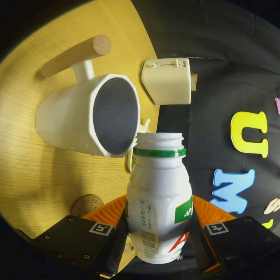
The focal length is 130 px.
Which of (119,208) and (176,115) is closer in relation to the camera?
(119,208)

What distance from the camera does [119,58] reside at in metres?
0.255

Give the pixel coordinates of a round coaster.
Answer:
[86,205]

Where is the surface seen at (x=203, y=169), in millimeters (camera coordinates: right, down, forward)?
(333, 180, 603)

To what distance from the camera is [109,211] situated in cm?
9.6

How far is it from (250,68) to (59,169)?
1.302 metres

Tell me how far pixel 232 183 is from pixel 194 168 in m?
0.247

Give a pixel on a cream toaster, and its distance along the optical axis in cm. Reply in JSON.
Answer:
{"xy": [167, 81], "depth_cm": 34.8}

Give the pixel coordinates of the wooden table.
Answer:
(22, 171)

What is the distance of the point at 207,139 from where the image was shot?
2.042 ft

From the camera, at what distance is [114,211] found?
0.313 ft

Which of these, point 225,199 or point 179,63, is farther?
point 225,199

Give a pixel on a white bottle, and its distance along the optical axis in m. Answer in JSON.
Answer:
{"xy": [158, 202], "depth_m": 0.075}

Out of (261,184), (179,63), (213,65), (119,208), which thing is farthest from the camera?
(213,65)

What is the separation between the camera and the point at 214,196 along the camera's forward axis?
21.72 inches

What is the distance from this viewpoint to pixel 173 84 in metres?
0.356

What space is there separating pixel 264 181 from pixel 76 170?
91.3cm

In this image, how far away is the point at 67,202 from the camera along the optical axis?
156mm

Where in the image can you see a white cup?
(87, 115)

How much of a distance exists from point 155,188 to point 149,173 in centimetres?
1.3

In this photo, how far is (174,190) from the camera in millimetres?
78

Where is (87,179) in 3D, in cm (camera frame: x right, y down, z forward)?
(-9.7, 8.0, 20.7)
